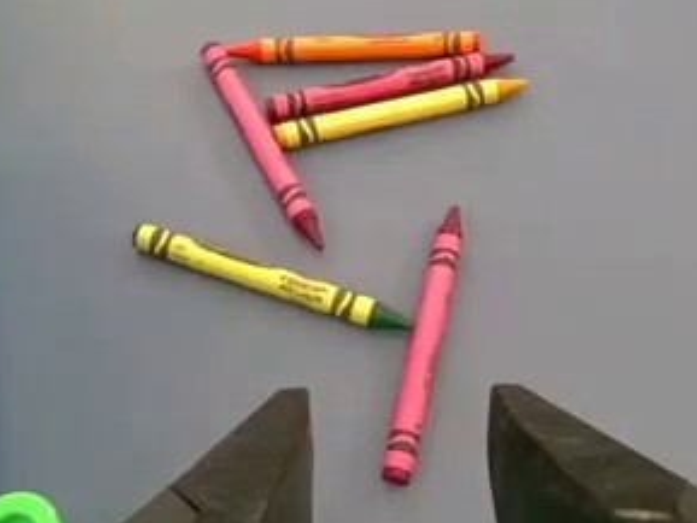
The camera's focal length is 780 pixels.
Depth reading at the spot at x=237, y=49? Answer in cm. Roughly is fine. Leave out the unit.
28

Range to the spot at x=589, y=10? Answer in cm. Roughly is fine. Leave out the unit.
31

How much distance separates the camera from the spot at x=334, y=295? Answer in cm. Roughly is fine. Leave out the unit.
24

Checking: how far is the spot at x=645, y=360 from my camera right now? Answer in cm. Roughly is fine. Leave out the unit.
24

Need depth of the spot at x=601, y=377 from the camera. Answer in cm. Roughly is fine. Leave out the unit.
23

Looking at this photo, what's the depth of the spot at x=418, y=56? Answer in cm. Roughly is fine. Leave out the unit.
29

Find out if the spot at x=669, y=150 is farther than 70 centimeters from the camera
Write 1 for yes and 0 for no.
0

